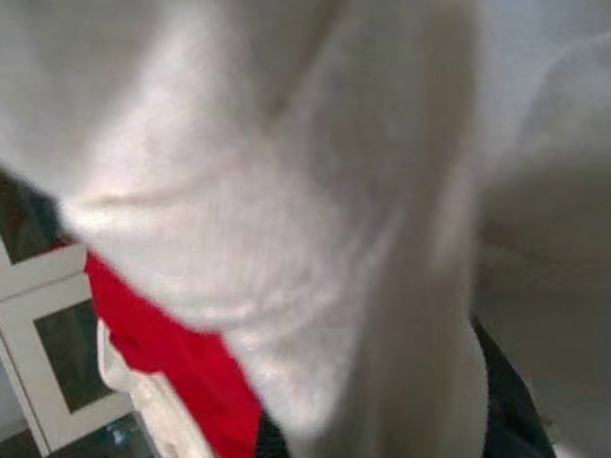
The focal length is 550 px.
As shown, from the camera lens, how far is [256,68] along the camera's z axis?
0.238 feet

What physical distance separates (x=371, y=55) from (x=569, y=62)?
1.17 inches

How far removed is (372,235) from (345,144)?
0.012 m

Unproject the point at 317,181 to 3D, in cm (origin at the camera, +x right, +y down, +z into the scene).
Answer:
(0.2, -0.6, 7.0)

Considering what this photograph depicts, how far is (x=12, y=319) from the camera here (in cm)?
107.3

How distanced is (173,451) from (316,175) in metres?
0.780

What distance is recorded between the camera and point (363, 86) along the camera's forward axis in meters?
0.074

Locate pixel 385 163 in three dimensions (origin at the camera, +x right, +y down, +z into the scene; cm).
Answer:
(1.1, -0.9, 7.5)

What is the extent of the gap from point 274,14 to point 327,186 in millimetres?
25

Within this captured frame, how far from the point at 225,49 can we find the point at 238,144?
0.013 m

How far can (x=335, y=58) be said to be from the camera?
74mm

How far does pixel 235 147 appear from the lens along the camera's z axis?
7.2 cm

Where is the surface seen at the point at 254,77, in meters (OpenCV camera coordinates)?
(-0.007, -0.020, 0.073)

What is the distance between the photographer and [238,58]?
0.073 meters

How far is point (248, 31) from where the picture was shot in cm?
7.3

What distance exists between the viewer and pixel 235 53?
0.238ft

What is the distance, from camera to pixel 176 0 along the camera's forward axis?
0.239 ft
